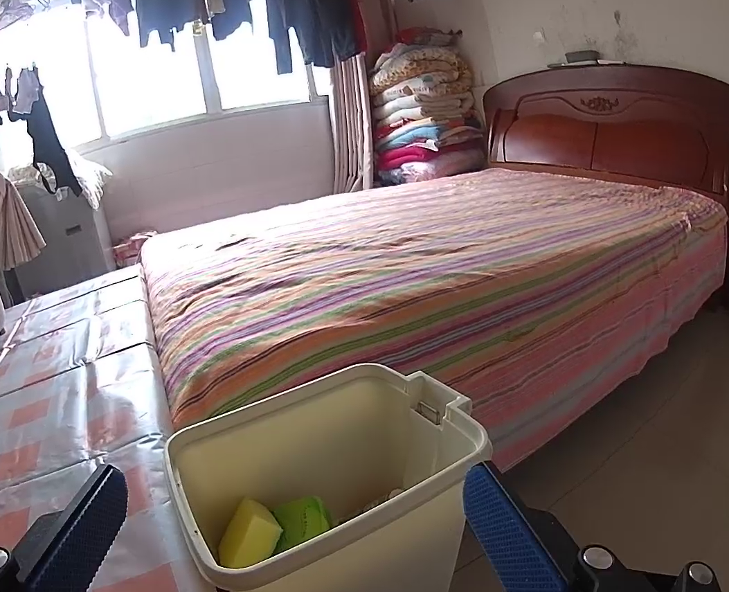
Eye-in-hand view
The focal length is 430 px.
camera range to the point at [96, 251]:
196 cm
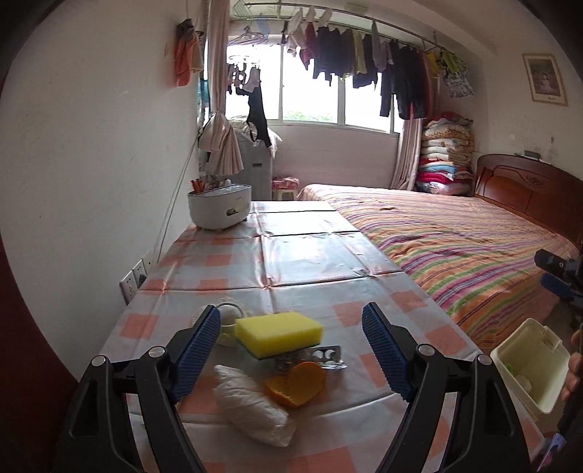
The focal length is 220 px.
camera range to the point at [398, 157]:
259 cm
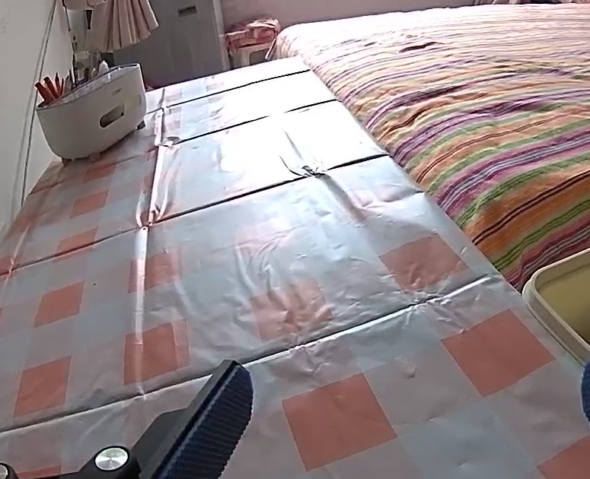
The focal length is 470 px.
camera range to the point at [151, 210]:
55 cm
